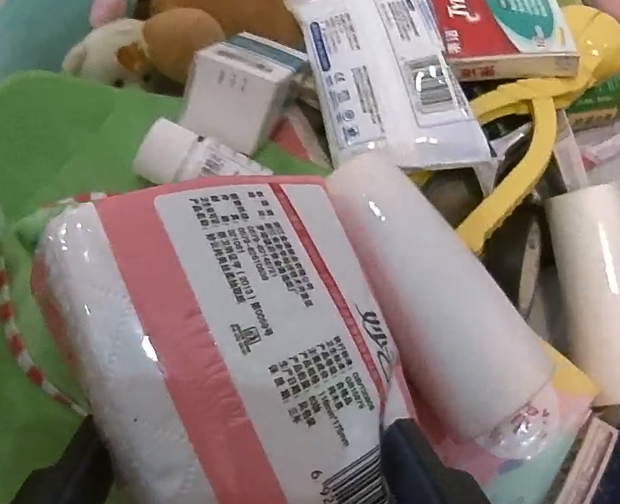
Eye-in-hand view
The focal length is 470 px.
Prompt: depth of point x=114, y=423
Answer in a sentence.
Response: It's roughly 8.4 cm from the lens.

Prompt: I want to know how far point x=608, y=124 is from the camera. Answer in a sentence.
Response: I'd estimate 29.0 cm.

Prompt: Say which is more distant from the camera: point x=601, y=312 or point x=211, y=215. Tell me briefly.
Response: Point x=601, y=312, I'd say.

